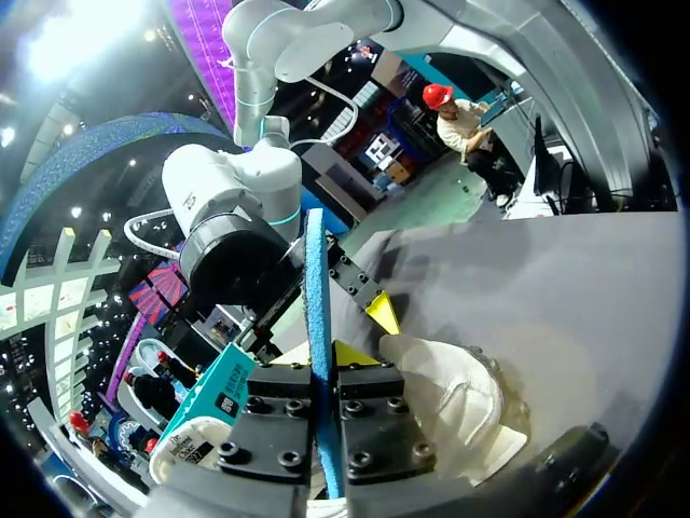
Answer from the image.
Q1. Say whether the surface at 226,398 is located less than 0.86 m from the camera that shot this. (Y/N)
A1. Y

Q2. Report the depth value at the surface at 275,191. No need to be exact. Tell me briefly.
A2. Depth: 0.3 m.

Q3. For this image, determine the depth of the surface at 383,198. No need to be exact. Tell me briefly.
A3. The surface at 383,198 sits about 5.5 m away.

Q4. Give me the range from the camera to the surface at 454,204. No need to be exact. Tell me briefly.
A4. Depth: 2.3 m.

